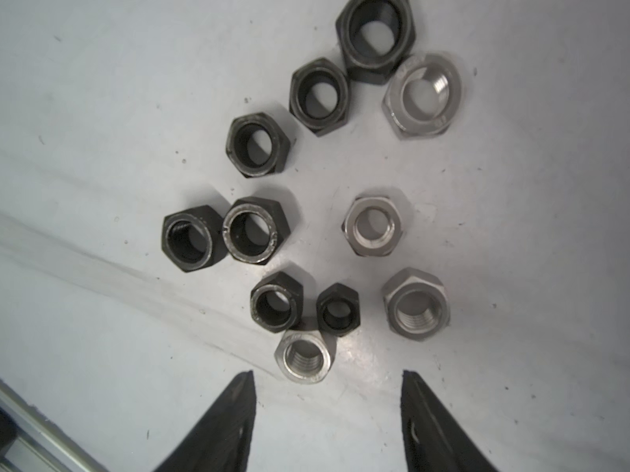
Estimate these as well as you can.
Along the approach axis only, how far from the fingertips to the black nut @ 370,67? Use cm. No need to be exact.
4 centimeters.
What's the planar correction from the current tool axis to the silver nut @ 417,307? Use cm. No need to be exact.
Move the gripper 4 centimeters right and 1 centimeter up.
Would the silver nut @ 417,307 remain out ahead of the end effector after it moves 4.8 centimeters forward? Answer yes or no.
No.
